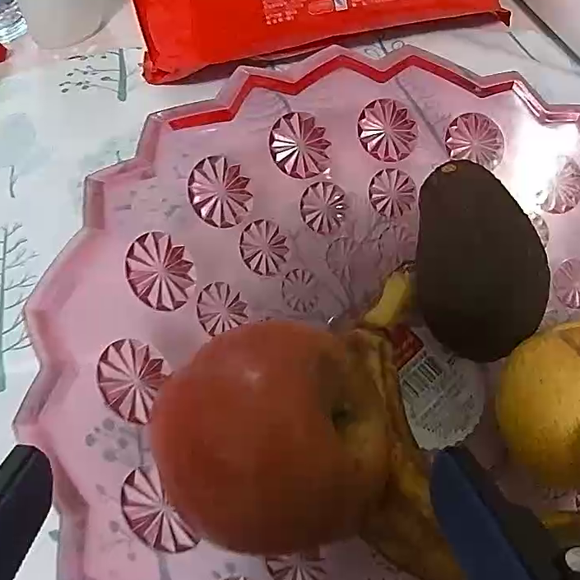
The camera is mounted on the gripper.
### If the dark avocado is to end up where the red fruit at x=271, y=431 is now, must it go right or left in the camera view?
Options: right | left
left

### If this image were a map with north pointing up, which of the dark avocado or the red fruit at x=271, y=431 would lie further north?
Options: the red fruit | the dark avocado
the dark avocado

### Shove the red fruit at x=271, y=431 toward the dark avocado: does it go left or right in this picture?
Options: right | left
right

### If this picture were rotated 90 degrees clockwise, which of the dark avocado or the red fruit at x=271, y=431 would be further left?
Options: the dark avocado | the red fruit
the red fruit

